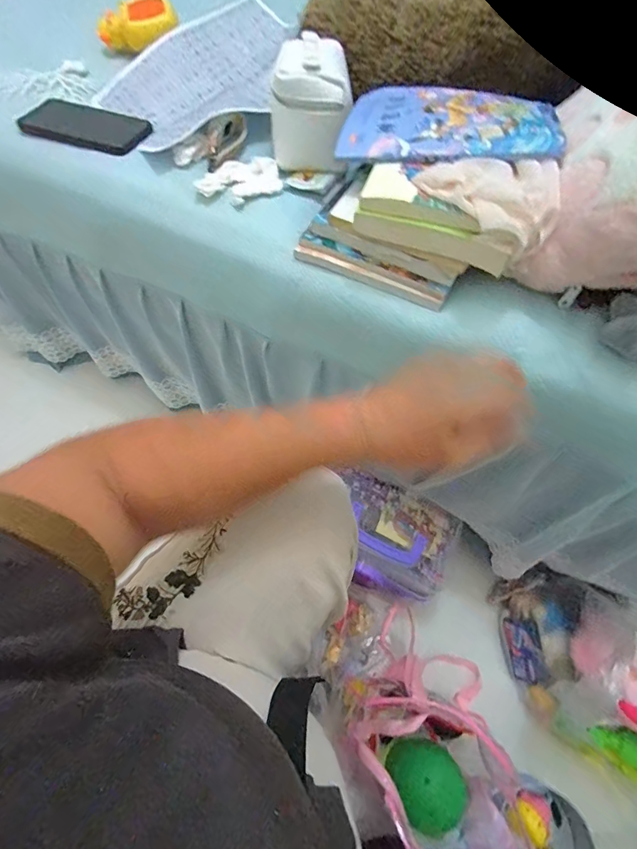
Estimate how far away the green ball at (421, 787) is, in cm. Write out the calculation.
Endpoints: (397, 738), (440, 838)
Actual size ≈ 14.7 cm
Size in the image = sqrt((440 - 397)^2 + (838 - 738)^2) = 109 px
Focal length ≈ 400 px
Distance = focal length * actual size / size in the image = 400 * 14.7 / 109 = 53.9 cm
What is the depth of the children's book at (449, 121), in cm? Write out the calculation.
Endpoints: (340, 131), (560, 125)
Actual size ≈ 22.4 cm
Size in the image = sqrt((560 - 340)^2 + (131 - 125)^2) = 220 px
Distance = focal length * actual size / size in the image = 400 * 22.4 / 220 = 40.7 cm
